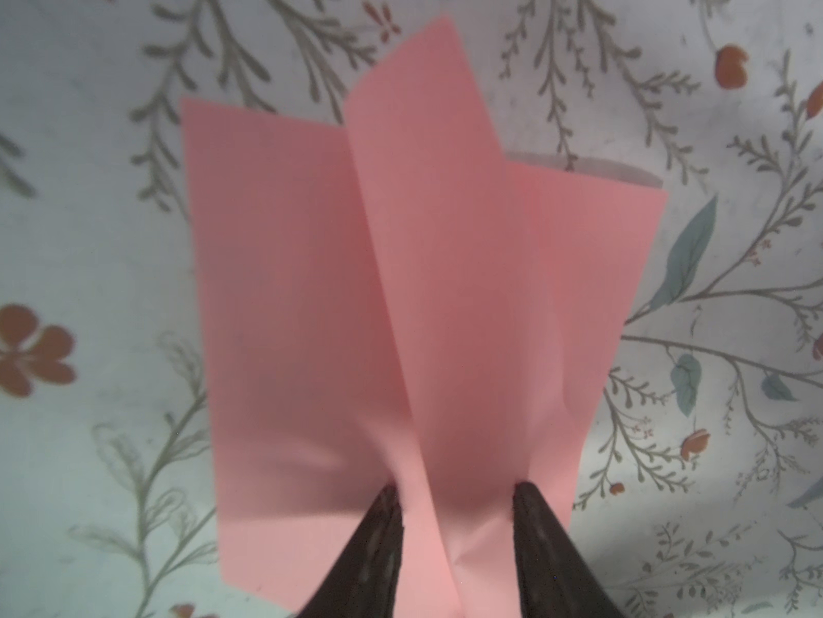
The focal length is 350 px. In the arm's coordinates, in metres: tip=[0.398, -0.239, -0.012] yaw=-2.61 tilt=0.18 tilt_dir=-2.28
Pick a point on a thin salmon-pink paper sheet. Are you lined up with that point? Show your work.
Thin salmon-pink paper sheet: at (398, 292)
Going straight down, the gripper lands at: (455, 494)
Error right in the picture: about -0.012 m
Error up in the picture: about 0.057 m
Picture right, in the arm's axes = (cos(yaw), sin(yaw)) = (cos(-2.61), sin(-2.61)) = (-0.862, -0.507)
Picture up, in the arm's axes = (-sin(yaw), cos(yaw)) = (0.507, -0.862)
Move = error right * picture right + error up * picture up = -0.012 * (-0.862, -0.507) + 0.057 * (0.507, -0.862) = (0.039, -0.043) m
Target = tip + move = (0.398, -0.239) + (0.039, -0.043) = (0.437, -0.282) m
Distance to move = sqrt(0.039^2 + (-0.043)^2) = 0.058 m
Lined up (within 0.02 m)? 0.058 >= 0.02, so no
